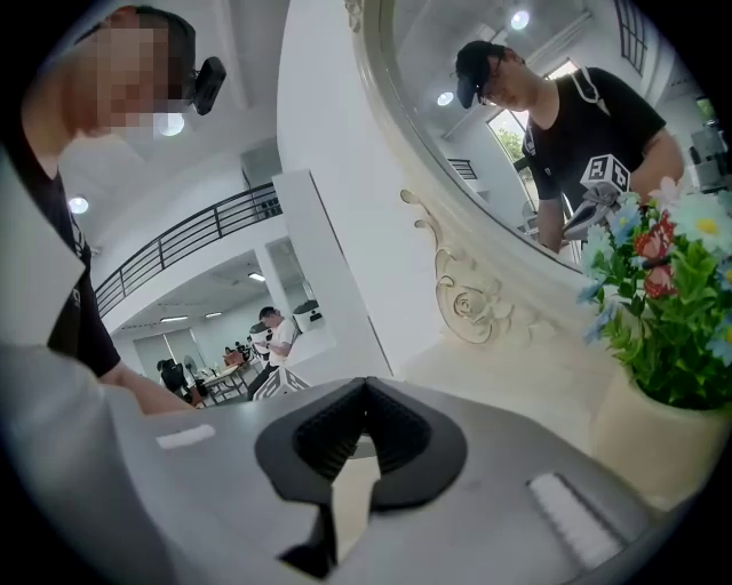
Is pixel (400,357) at a shallower depth than pixel (439,146)?
Answer: no
distance from camera to pixel (420,163)?
Answer: ~225mm
From this vantage point, how far off is pixel (371,305)?
Answer: ~983mm
Can you measure pixel (471,378) to pixel (363,299)?
Answer: ~886mm
What is the distance between pixel (400,357) and pixel (420,163), measured point to point?
Answer: ~829mm
I need to know which of pixel (208,330) and pixel (363,299) is farther from the camera.
Answer: pixel (208,330)
Does pixel (471,378) sit beyond the 100mm mark from the camera?
Answer: yes
